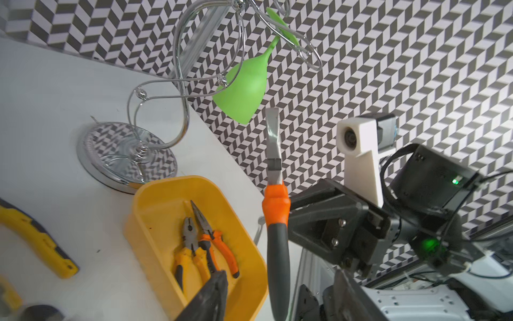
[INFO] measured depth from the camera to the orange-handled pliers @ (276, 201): 13 cm
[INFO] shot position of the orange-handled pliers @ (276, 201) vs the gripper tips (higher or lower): higher
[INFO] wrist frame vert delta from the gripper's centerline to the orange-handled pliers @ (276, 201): 1 cm up
